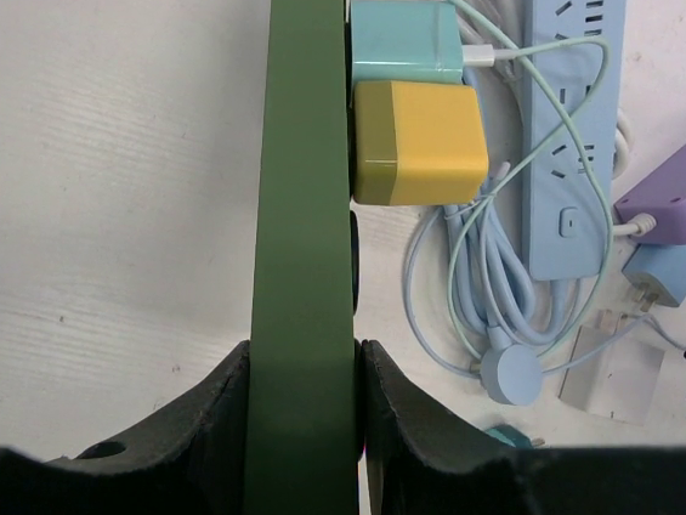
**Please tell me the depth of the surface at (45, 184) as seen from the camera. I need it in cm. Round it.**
23

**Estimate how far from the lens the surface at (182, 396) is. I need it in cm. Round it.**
10

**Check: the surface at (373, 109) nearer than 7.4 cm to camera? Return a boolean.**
False

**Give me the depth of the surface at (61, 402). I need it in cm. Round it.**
23

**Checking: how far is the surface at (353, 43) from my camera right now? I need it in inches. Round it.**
7

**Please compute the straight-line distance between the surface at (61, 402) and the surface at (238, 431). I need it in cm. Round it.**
18

